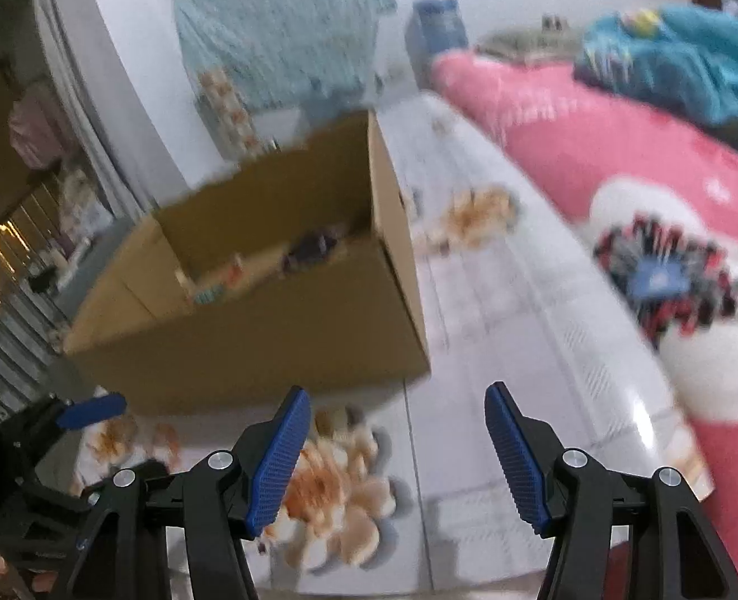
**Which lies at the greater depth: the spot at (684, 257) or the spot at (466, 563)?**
The spot at (684, 257).

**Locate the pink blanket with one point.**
(670, 163)

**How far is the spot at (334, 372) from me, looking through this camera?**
8.0 inches.

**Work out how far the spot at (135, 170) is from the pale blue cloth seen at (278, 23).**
45.4 inches.

